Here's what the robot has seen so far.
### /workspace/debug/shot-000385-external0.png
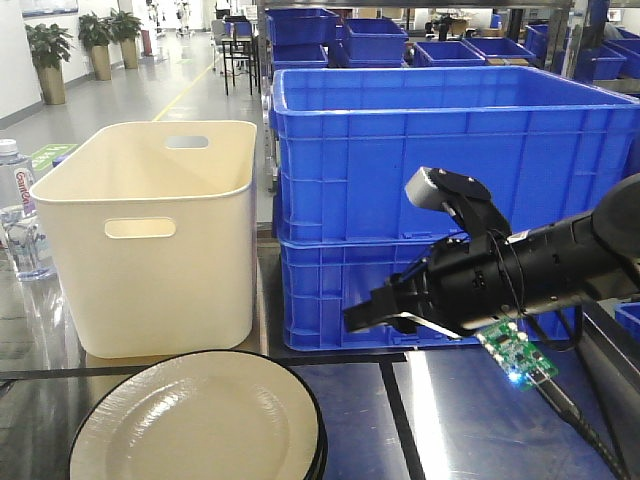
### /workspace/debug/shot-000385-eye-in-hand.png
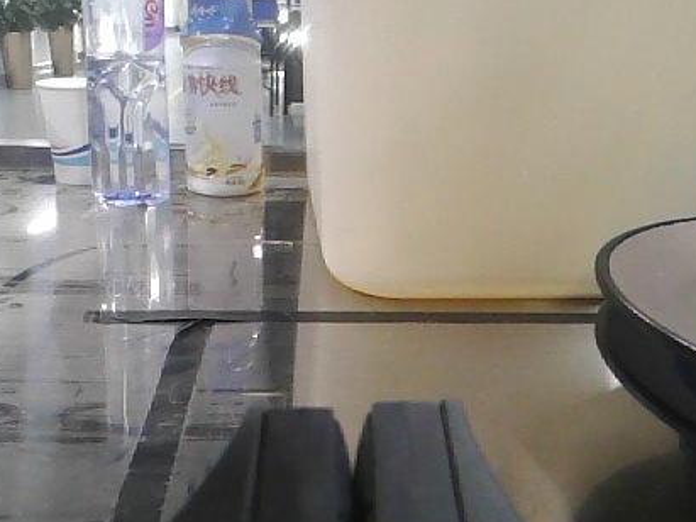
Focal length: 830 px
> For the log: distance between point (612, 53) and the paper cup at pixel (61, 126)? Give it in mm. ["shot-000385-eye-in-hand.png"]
453mm
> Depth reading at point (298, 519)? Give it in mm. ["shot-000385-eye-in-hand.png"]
89mm
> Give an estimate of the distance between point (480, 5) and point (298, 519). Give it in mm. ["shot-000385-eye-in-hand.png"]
357mm
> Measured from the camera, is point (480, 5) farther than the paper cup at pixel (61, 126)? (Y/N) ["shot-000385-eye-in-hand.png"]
N
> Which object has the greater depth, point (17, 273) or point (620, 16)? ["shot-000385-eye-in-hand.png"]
Point (17, 273)
